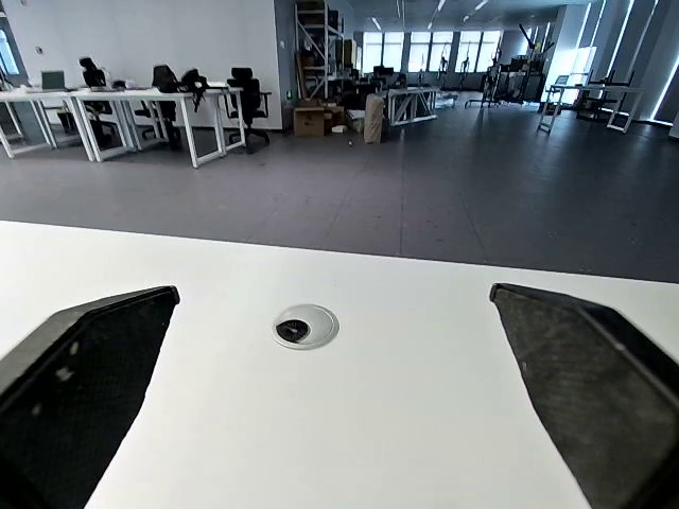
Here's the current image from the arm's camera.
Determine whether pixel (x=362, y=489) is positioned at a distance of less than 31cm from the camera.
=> yes
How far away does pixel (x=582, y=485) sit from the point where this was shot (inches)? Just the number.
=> 2.4
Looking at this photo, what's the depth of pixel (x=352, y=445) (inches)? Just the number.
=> 7.7
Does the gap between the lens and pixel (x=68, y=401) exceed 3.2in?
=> no
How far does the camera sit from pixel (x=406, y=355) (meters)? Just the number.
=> 0.255
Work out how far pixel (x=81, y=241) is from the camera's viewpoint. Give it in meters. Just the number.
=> 0.409
